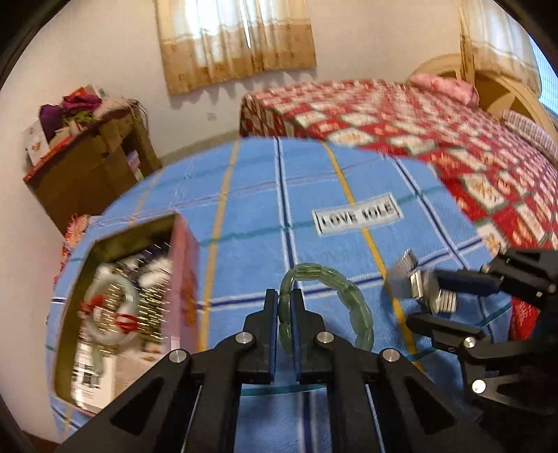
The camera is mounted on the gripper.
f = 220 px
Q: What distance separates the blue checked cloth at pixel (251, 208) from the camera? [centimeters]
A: approx. 25 cm
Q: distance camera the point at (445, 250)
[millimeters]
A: approx. 161 mm
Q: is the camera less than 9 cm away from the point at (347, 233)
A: nope
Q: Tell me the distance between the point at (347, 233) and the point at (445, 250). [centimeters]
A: approx. 10 cm
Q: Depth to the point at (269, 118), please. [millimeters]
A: approx. 780 mm
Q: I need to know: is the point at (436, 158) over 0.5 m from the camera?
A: nope
